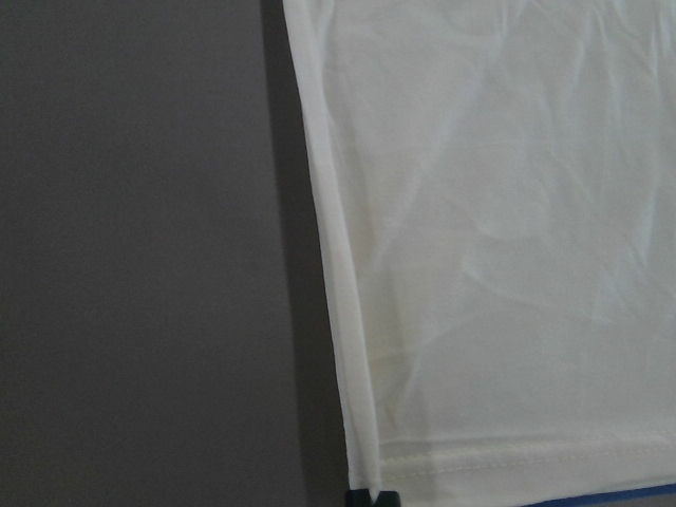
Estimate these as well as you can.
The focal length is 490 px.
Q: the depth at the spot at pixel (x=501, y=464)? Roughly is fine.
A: ~0.18 m
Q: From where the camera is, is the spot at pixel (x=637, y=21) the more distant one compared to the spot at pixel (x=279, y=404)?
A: Yes
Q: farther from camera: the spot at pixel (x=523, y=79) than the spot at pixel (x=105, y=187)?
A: Yes
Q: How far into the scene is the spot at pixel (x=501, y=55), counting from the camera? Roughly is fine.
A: ~0.21 m
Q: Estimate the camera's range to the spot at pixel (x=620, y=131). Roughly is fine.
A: ~0.21 m
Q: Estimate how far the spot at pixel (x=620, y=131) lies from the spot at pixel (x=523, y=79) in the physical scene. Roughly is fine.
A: ~0.05 m
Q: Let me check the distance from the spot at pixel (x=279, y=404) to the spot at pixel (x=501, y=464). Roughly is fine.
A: ~0.09 m
